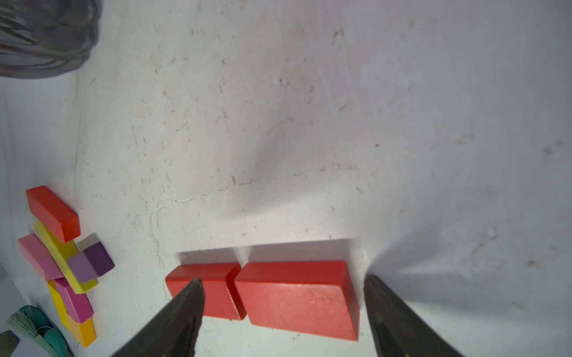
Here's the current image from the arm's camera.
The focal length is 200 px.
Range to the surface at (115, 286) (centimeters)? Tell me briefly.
From where the picture was taken, the surface at (115, 286) is about 22.5 centimeters away.

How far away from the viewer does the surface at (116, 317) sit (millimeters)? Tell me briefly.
In this image, the depth of the surface at (116, 317) is roughly 253 millimeters.

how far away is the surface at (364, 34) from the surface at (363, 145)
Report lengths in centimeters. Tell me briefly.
The distance from the surface at (363, 145) to the surface at (364, 34) is 3.6 centimeters.

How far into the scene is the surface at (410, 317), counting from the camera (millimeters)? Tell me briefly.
The surface at (410, 317) lies at roughly 68 millimeters from the camera.

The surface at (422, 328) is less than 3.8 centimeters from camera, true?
no

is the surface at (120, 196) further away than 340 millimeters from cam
no

